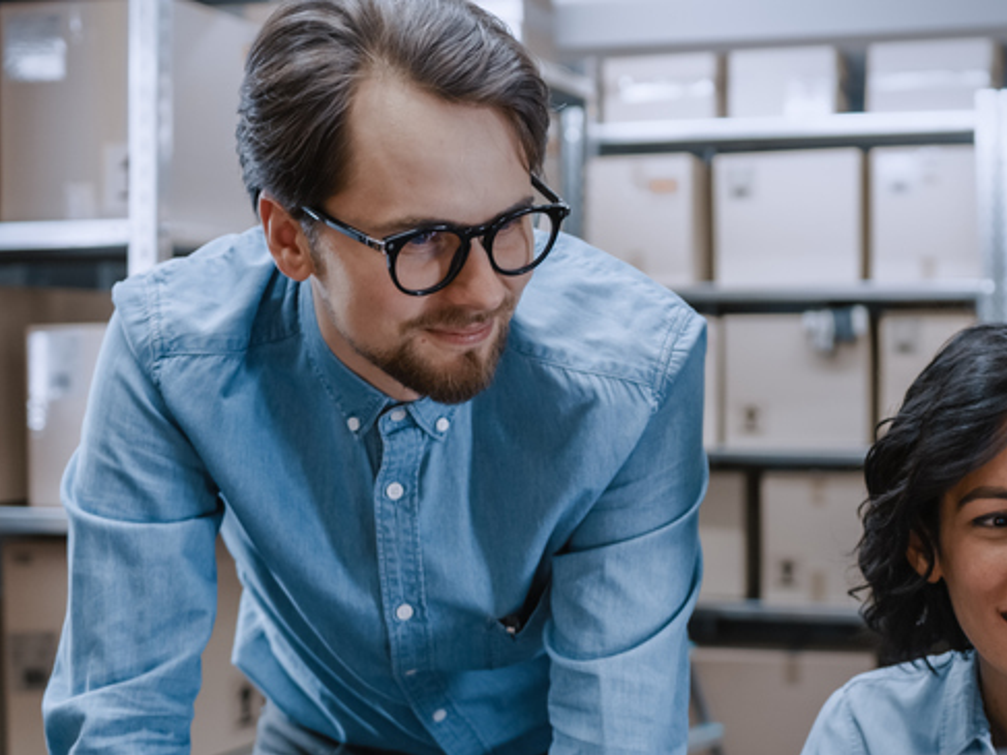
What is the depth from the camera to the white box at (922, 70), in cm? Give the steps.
Edges: (866, 77), (992, 72)
Physical span parallel to the image plane ≈ 31.5 cm
Span in the image = √((992 − 866)² + (77 − 72)²) = 126 px
Focal length ≈ 1230 px
Depth = focal length × physical span / span in the image = 1230 × 31.5 / 126 = 307.5 cm
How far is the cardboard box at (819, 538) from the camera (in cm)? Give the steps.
Edges: (813, 472), (813, 605)
Physical span parallel to the image plane ≈ 33.9 cm
Span in the image = 605 − 472 = 133 px
Depth = focal length × physical span / span in the image = 1230 × 33.9 / 133 = 313.5 cm
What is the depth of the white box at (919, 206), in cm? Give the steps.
Edges: (927, 145), (927, 280)
Physical span parallel to the image plane ≈ 33.1 cm
Span in the image = 280 − 145 = 135 px
Depth = focal length × physical span / span in the image = 1230 × 33.1 / 135 = 301.6 cm
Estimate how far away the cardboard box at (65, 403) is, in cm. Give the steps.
Edges: (59, 324), (59, 506)
Physical span parallel to the image plane ≈ 28.1 cm
Span in the image = 506 − 324 = 182 px
Depth = focal length × physical span / span in the image = 1230 × 28.1 / 182 = 189.9 cm
